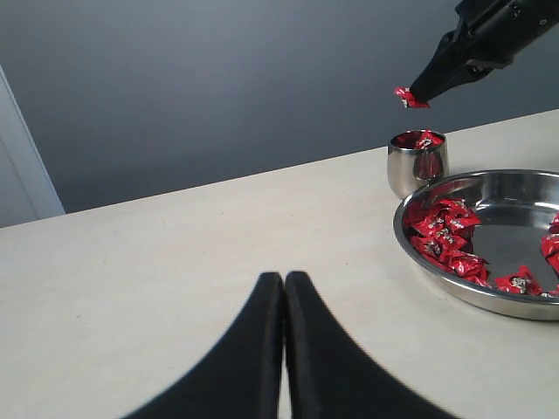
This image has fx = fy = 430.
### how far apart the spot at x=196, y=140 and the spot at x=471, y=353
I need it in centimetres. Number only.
71.5

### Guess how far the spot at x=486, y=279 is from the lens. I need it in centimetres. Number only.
41.5

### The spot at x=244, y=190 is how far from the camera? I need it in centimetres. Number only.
68.6

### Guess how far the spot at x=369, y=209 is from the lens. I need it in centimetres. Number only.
57.9

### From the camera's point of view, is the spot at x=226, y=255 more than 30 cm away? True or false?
True.

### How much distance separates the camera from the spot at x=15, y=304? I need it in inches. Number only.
19.7

